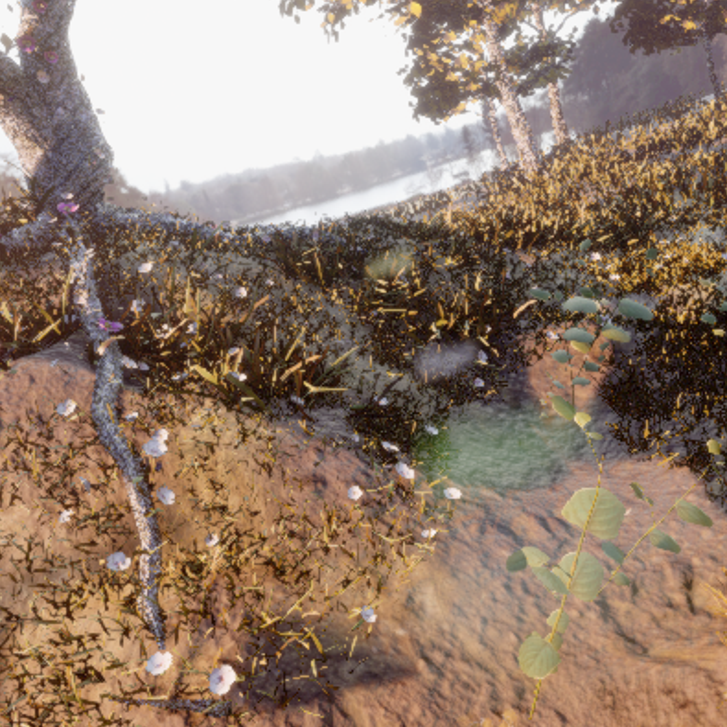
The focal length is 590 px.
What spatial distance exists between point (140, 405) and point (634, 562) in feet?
21.4

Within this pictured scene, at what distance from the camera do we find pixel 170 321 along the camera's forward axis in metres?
10.6

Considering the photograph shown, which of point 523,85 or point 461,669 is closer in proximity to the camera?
point 461,669

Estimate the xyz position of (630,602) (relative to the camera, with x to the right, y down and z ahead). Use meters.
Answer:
(2.96, 2.60, 6.54)

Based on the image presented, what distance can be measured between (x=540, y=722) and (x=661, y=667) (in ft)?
3.97

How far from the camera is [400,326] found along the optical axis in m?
12.0

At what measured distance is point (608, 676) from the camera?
567 centimetres

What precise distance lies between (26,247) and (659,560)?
13183 mm

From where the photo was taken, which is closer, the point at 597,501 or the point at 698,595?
the point at 597,501

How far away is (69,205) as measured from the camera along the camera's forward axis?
41.8ft

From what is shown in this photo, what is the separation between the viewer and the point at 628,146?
33.5m

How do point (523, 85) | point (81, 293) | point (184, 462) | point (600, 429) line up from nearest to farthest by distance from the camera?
point (184, 462) → point (600, 429) → point (81, 293) → point (523, 85)

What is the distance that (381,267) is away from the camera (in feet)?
40.6

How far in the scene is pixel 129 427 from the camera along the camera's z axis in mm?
7711

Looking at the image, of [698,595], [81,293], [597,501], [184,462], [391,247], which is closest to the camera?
[597,501]

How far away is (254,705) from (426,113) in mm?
38594

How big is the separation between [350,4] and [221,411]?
119 feet

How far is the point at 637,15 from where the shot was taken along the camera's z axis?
30651 mm

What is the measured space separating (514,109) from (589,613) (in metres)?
33.8

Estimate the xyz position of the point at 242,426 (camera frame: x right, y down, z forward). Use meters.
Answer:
(-1.49, 0.74, 7.71)

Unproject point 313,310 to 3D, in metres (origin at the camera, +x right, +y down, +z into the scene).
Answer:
(-0.94, -1.12, 11.76)

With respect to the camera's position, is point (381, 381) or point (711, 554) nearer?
point (711, 554)

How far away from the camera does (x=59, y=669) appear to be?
587 centimetres
